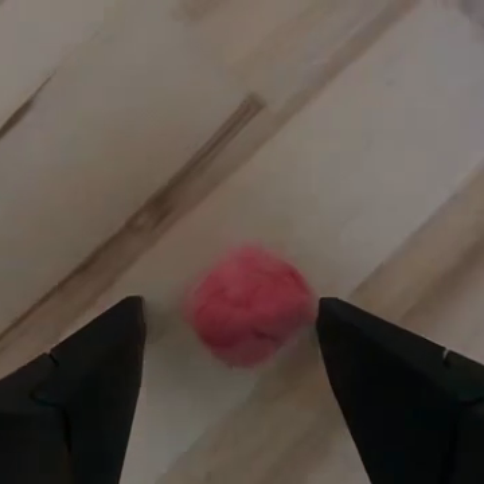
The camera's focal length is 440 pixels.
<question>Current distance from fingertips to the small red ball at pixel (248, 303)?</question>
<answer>About 0.7 cm straight-line.</answer>
